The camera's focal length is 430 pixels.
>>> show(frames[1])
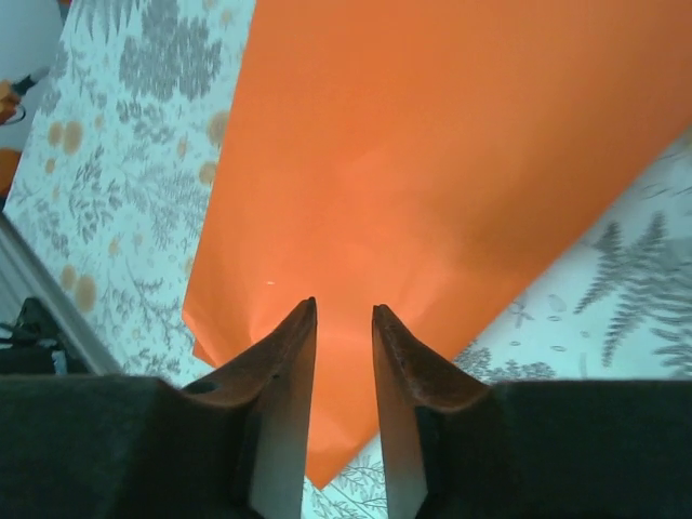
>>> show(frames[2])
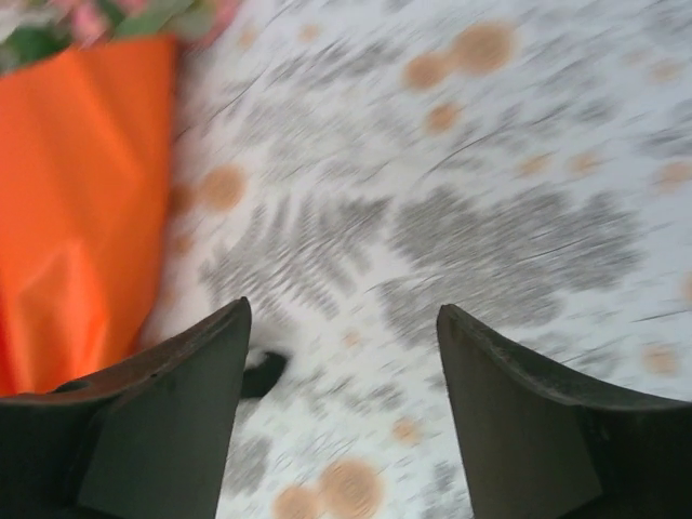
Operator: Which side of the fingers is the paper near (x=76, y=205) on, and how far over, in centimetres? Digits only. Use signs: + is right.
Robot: -18.4
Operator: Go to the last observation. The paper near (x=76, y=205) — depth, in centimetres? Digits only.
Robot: 28.7
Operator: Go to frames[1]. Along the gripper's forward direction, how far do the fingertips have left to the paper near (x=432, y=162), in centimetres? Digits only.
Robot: 8.9
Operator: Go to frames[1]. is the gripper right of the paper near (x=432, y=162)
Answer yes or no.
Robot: No
